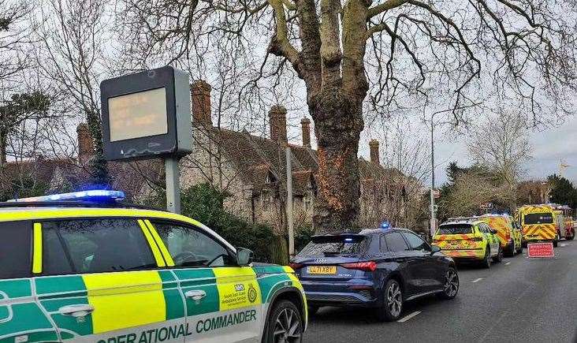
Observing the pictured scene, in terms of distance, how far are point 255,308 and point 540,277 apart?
1178cm

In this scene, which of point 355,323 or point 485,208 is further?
point 485,208

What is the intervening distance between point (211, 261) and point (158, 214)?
75 centimetres

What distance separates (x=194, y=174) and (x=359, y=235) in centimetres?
2145

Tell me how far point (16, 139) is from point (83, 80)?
13.2ft

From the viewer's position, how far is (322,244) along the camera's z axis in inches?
373

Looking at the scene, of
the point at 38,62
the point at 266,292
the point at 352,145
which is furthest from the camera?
the point at 38,62

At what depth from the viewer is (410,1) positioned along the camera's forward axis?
17203 millimetres

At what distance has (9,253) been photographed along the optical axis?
3705 mm

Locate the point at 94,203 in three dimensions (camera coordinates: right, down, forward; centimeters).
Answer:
(-157, 26, 460)

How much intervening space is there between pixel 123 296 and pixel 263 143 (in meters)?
18.9

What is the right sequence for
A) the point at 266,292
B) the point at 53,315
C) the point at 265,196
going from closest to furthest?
1. the point at 53,315
2. the point at 266,292
3. the point at 265,196

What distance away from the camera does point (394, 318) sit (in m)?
9.04

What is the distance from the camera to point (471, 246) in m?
18.5

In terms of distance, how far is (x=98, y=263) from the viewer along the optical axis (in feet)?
14.2

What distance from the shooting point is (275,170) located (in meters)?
24.1

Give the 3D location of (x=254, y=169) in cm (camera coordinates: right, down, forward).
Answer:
(-144, -7, 2447)

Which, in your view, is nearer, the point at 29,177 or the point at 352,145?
the point at 352,145

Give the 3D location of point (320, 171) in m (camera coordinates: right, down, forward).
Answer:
(0.76, 0.00, 13.66)

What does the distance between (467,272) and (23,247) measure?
15997 millimetres

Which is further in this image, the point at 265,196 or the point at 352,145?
the point at 265,196

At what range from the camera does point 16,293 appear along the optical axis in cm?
358

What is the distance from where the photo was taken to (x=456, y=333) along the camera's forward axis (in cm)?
795
